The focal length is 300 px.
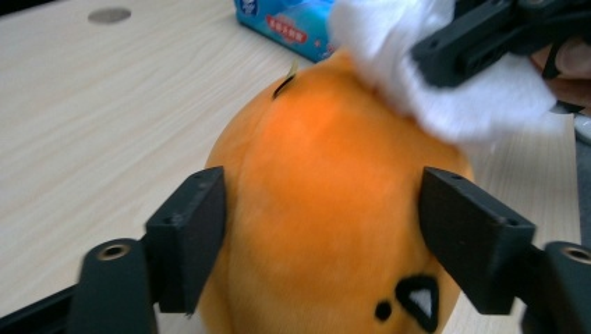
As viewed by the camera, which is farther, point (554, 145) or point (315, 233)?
point (554, 145)

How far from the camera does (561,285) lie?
0.174ft

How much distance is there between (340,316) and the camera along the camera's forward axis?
0.277ft

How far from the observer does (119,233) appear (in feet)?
0.604

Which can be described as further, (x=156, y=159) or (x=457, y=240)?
(x=156, y=159)

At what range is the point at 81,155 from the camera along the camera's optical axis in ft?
0.734

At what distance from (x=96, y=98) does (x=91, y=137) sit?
0.052 meters

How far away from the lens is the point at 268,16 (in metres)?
0.329

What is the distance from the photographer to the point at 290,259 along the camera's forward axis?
85 mm

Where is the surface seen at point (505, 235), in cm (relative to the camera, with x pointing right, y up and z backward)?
(4.5, -1.5, -6.4)

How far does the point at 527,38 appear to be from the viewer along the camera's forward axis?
0.353 feet

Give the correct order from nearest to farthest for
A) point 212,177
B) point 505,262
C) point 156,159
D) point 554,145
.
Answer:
point 505,262, point 212,177, point 156,159, point 554,145

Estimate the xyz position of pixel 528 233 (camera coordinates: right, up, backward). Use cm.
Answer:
(5.0, -1.4, -6.4)

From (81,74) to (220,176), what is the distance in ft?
0.950

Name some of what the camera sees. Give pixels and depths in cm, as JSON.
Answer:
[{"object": "orange plush toy", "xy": [335, 202], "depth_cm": 8.7}]

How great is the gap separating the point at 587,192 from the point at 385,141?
252 millimetres

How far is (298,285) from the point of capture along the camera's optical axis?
0.084 meters

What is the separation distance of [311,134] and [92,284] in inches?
2.57
